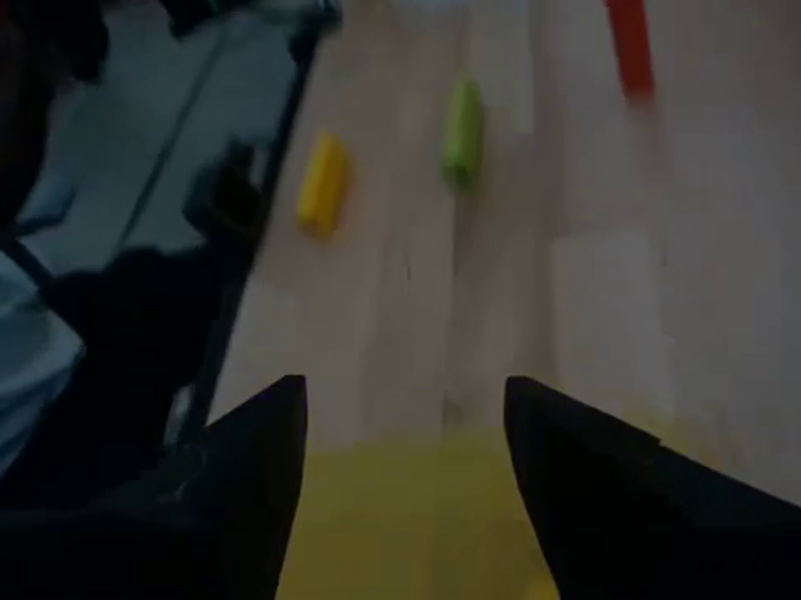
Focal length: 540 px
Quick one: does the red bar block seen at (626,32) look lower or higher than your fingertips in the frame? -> Higher.
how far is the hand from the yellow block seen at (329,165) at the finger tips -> About 28.4 centimeters.
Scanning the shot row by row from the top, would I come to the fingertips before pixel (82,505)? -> Yes.
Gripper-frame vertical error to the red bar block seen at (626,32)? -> 8.6 centimeters up.
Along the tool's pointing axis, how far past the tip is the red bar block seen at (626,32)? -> About 18.4 centimeters.
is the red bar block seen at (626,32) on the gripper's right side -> Yes.
